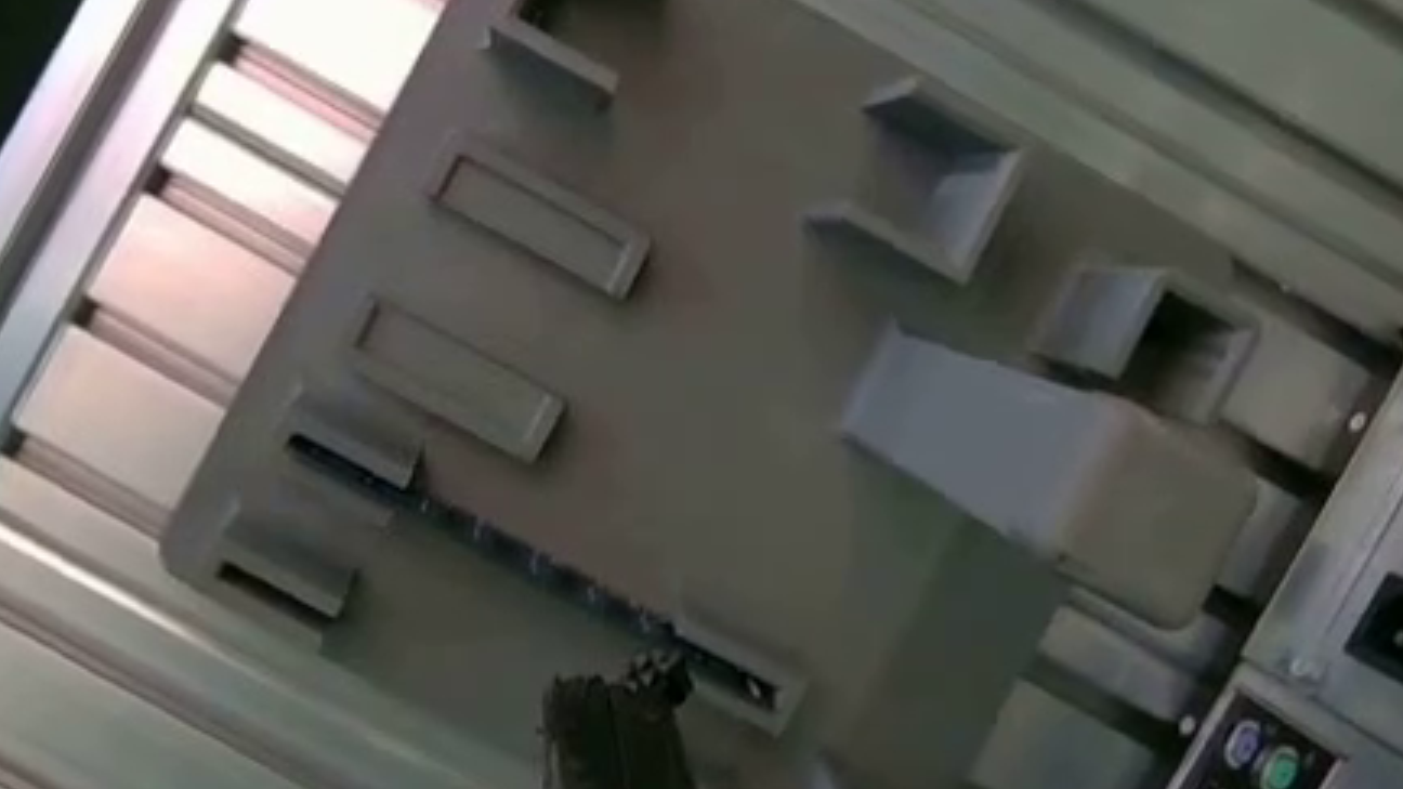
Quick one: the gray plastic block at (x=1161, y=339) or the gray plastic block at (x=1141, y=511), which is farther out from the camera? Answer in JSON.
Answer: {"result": "gray plastic block at (x=1161, y=339)"}
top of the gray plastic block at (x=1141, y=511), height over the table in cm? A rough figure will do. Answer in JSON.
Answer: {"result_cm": 15}
